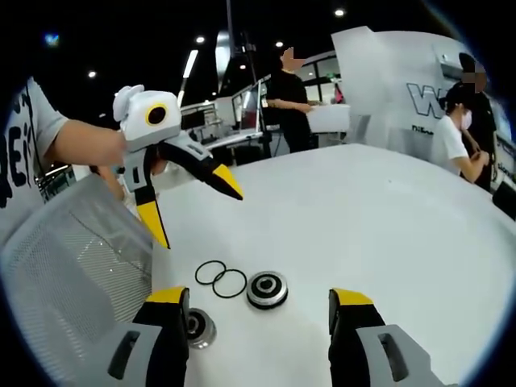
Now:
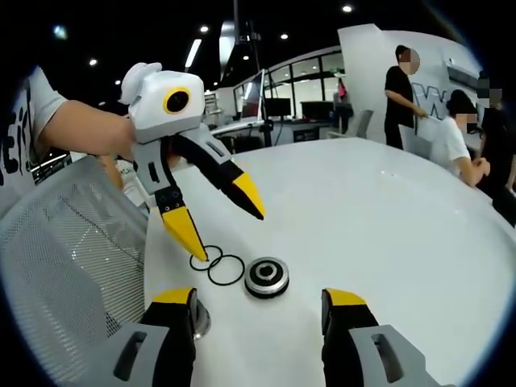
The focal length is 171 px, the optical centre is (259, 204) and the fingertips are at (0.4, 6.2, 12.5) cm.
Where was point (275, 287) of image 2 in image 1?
[275, 298]
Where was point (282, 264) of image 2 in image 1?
[281, 277]
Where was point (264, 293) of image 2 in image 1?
[264, 304]
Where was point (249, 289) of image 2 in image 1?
[251, 301]
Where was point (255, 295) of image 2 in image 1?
[256, 306]
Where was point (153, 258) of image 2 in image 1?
[160, 272]
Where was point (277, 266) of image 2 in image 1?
[276, 279]
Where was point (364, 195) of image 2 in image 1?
[362, 204]
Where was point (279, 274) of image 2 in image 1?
[278, 287]
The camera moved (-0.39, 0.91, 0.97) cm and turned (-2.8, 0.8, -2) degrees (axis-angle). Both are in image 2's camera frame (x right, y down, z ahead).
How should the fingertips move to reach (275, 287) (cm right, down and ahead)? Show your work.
Same point in image 1: (275, 298)
Lens distortion: too large to triangulate
Depth ≈ 13.6 cm
Right of the camera ≈ 1.3 cm
Down from the camera ≈ 7.2 cm
From the fingertips = (right, down, depth) - fingertips = (1.3, 7.2, 13.6) - (0.4, 6.2, 12.5) = (0.9, 1.0, 1.1) cm
Would closing now pinch that exact spot? maybe
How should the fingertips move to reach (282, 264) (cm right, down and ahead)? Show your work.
Same point in image 1: (281, 277)
Lens distortion: small
Corrected for the turn = (281, 277) rotated by (2.8, -0.8, 2) degrees = (276, 268)
Disparity in x = 276 - 282 = -6 px, too small to triangulate
Depth ≈ 15.0 cm
Right of the camera ≈ 2.1 cm
Down from the camera ≈ 5.5 cm
From the fingertips = (right, down, depth) - fingertips = (2.1, 5.5, 15.0) - (0.4, 6.2, 12.5) = (1.7, -0.7, 2.5) cm
Would closing now pinch that exact spot? no
